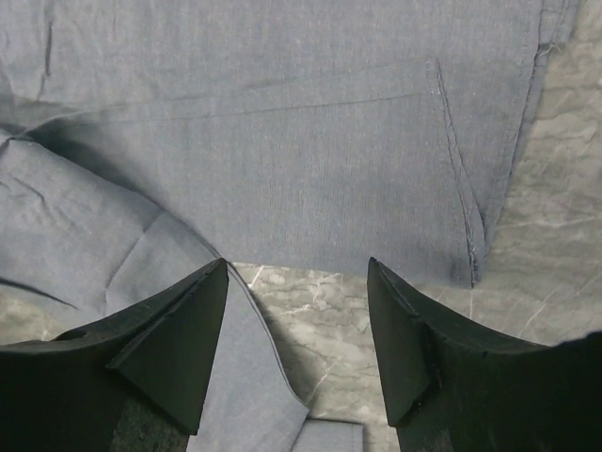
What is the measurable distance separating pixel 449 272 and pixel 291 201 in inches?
3.99

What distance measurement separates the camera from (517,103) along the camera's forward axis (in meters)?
0.185

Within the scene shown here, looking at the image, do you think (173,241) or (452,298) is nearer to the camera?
(452,298)

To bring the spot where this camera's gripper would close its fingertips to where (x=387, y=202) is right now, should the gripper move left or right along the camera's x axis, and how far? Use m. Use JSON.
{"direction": "right", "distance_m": 0.050}

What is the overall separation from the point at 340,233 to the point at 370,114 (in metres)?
0.070

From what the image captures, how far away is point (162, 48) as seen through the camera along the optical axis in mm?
222

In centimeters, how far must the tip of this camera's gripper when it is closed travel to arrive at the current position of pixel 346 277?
8.5

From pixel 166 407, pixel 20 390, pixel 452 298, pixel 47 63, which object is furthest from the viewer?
pixel 47 63

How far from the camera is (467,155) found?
19.6 cm

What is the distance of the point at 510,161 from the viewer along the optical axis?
19.2 cm

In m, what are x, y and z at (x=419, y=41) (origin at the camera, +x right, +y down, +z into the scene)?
(0.057, -0.094, 0.189)

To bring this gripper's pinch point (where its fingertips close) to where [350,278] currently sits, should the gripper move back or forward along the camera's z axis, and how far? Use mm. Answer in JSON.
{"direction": "forward", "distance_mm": 78}

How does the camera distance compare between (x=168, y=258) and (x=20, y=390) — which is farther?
(x=168, y=258)

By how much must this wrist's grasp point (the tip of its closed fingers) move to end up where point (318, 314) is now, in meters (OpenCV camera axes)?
(0.012, 0.040, 0.089)

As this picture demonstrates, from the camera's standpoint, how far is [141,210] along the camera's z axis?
23.3cm

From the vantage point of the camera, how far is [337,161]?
213mm

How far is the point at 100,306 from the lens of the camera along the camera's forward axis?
245mm

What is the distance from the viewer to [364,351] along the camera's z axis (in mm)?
236

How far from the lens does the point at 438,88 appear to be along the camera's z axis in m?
0.192

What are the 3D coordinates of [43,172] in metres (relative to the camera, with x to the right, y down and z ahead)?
(-0.153, -0.030, 0.212)

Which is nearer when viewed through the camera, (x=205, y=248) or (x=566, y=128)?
(x=566, y=128)

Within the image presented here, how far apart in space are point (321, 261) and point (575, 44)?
0.558 feet

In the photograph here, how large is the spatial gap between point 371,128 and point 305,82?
45 millimetres

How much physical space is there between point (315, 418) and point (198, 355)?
0.180 meters

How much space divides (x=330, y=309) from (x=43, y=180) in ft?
0.614

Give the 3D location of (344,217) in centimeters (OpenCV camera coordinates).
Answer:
(2.1, -0.4, 21.9)

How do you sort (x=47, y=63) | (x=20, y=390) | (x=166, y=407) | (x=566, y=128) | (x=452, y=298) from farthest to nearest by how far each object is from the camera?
(x=47, y=63) > (x=452, y=298) > (x=566, y=128) > (x=166, y=407) > (x=20, y=390)
